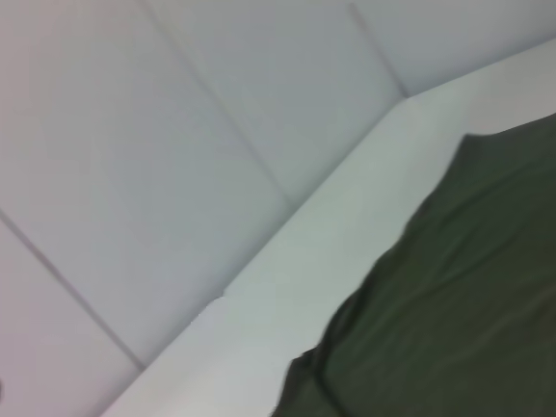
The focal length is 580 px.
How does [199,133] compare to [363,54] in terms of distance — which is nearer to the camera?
[199,133]

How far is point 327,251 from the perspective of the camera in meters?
0.79

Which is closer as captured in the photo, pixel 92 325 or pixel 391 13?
pixel 92 325

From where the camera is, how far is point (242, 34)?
1.02 meters

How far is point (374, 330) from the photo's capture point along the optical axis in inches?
21.49

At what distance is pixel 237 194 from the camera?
3.258 feet

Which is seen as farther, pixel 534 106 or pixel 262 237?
pixel 262 237

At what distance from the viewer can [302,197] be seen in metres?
1.07

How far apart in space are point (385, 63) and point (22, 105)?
702 millimetres

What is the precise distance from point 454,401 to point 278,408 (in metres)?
0.17

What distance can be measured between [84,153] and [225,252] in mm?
272

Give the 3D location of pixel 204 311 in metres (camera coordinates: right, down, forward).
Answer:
(-0.113, 0.160, 0.904)

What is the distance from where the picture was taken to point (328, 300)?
0.67 metres

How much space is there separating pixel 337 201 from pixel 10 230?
48.0cm

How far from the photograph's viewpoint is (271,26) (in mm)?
1058

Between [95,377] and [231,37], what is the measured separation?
591mm

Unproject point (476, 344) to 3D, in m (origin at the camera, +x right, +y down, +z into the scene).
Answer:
(0.151, 0.103, 0.446)

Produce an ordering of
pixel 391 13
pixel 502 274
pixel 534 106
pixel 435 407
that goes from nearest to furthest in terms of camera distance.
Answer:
pixel 435 407, pixel 502 274, pixel 534 106, pixel 391 13

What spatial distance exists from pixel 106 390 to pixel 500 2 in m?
0.86

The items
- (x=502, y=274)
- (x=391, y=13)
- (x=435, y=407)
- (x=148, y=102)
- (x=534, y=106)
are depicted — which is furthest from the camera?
(x=391, y=13)

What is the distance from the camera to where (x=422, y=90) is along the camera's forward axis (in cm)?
117.3

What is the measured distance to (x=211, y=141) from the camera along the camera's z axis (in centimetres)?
97.5

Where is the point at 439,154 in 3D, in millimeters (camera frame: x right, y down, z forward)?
(231, -77, 835)
